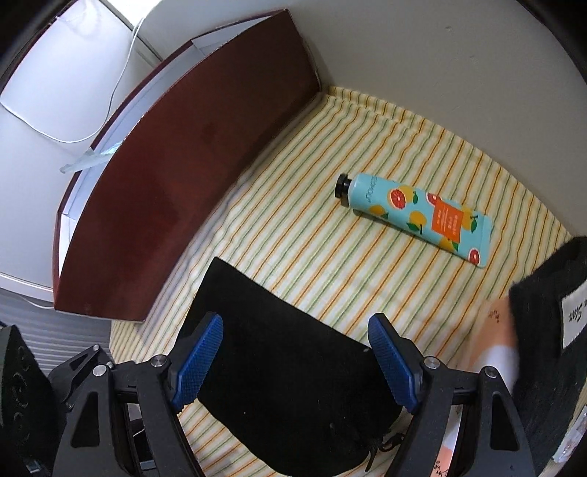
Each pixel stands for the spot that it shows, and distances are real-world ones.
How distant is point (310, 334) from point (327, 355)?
0.017 m

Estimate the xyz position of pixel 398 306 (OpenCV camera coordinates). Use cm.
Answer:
(6.2, 3.0, 12.2)

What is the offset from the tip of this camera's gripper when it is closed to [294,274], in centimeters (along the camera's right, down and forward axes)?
(-0.1, -2.4, 2.0)

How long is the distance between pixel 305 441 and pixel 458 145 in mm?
243

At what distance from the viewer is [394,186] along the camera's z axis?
0.407 feet

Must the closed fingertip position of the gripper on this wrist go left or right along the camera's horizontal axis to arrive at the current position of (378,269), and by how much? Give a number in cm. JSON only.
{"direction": "right", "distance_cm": 5.0}

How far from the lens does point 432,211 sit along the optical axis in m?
0.119

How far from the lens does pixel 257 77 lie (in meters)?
0.136

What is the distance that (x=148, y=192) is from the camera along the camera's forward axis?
0.430 ft

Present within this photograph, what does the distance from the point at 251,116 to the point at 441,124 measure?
15.7 centimetres

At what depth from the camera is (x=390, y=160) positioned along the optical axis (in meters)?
0.147

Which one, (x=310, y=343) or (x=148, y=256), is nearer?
(x=310, y=343)

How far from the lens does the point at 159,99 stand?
0.097 m

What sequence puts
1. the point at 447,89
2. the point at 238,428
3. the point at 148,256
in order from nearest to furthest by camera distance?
the point at 447,89 → the point at 238,428 → the point at 148,256

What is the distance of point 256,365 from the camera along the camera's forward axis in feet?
0.459

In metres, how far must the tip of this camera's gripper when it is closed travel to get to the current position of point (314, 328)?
0.016

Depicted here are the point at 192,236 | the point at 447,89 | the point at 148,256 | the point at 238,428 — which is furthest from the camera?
the point at 192,236

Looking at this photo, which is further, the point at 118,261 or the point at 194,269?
the point at 194,269

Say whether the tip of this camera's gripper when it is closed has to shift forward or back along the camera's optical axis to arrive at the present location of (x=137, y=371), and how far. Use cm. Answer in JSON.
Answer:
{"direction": "back", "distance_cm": 7.0}

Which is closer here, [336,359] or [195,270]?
[336,359]

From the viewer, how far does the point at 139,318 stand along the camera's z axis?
18.1 centimetres

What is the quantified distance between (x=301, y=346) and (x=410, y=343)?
7.2 centimetres

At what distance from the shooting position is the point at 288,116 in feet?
0.612

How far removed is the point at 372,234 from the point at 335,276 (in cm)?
3.6

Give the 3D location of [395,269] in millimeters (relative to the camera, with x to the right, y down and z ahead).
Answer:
(61, 9, 129)

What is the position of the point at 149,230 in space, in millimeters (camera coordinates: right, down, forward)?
(-112, -19, 148)

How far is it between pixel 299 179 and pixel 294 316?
0.331 feet
